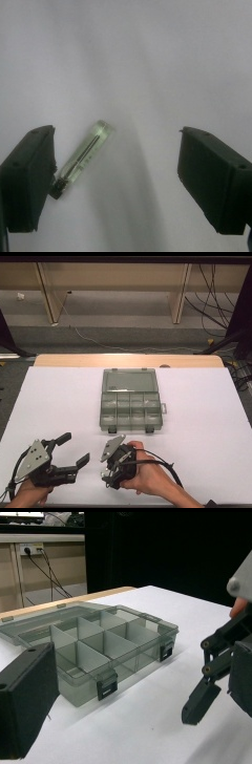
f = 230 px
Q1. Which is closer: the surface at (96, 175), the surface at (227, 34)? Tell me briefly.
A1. That would be the surface at (96, 175).

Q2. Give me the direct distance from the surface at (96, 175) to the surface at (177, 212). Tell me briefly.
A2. That's roughly 5.1 cm.

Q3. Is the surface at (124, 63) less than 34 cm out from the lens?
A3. Yes.

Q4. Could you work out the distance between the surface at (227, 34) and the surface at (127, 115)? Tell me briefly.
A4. Estimated: 9.7 cm.

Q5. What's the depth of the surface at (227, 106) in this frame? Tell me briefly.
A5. About 15.7 cm.

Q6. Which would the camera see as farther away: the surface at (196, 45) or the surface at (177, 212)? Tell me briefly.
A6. The surface at (196, 45) is the more distant one.

